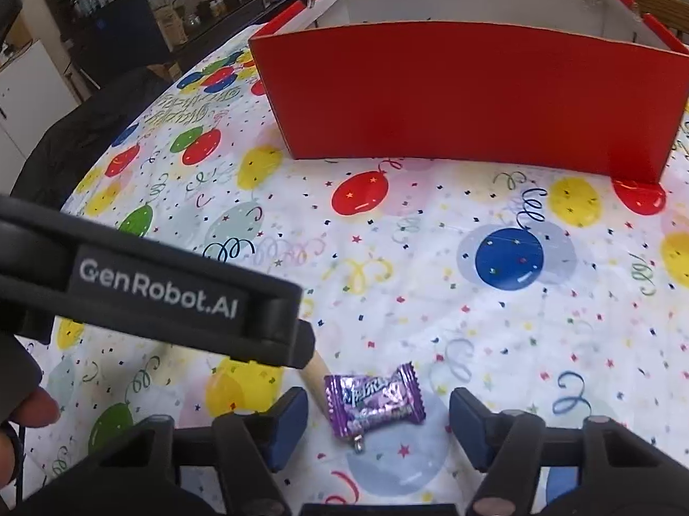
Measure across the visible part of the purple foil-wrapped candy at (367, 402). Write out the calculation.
Physical size ≈ 4.3 cm
Edges: (327, 409), (421, 394)
Apparent size = √((421 − 327)² + (409 − 394)²) = 95 px
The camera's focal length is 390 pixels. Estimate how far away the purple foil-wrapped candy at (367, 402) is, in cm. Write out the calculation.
Distance from the camera = focal length × physical size / apparent size = 390 × 4.3 / 95 = 17.7 cm
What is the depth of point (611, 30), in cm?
26.5
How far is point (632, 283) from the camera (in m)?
0.196
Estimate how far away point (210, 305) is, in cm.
8.6
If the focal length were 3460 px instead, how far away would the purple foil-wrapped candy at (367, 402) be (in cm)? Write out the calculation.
Distance from the camera = focal length × physical size / apparent size = 3460 × 4.3 / 95 = 156.6 cm
